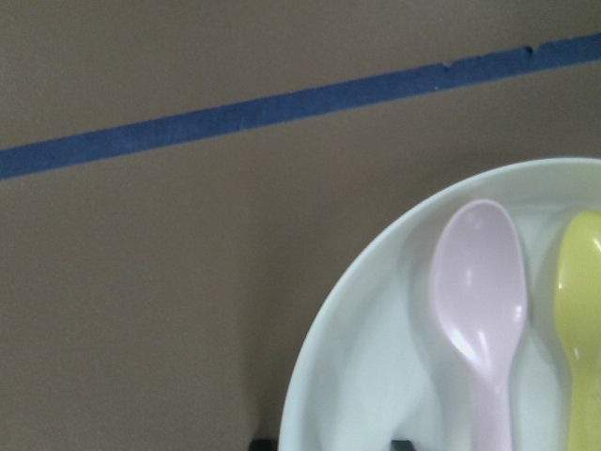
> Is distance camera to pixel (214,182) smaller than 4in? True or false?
false
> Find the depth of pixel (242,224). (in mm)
150mm
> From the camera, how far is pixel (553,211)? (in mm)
143mm
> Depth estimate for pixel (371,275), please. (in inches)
5.4in
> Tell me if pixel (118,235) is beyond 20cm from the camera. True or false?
false
